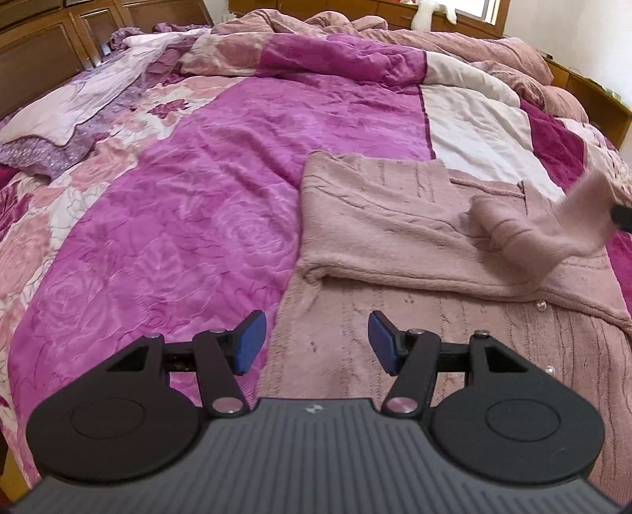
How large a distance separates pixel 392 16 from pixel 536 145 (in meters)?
1.887

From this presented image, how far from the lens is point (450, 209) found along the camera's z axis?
1.047 ft

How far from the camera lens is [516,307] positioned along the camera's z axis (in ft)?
0.736

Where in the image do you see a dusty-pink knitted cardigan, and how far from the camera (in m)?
(395, 221), 0.269 m

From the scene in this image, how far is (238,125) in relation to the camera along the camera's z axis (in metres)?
0.415

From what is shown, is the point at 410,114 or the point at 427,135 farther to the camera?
the point at 410,114

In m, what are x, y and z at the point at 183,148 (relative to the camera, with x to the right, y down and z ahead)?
(-0.184, -0.139, 0.364)

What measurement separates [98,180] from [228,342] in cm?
34.8

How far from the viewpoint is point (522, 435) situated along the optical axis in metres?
0.041

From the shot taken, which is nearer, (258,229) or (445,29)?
(258,229)

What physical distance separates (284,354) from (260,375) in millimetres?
22

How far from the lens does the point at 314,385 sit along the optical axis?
0.175 m

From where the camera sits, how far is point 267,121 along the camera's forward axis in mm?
439

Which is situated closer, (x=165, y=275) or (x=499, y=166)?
(x=165, y=275)

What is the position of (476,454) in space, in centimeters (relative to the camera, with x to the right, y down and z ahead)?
(3.1, 3.9, 4.0)

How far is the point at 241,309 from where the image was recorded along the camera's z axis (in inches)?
8.26

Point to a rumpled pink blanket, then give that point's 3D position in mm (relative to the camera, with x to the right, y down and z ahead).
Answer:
[395, 35], at (286, -769, 843)

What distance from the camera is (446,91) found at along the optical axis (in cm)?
58.9

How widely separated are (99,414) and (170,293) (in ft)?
0.605

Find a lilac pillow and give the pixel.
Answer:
[75, 115]
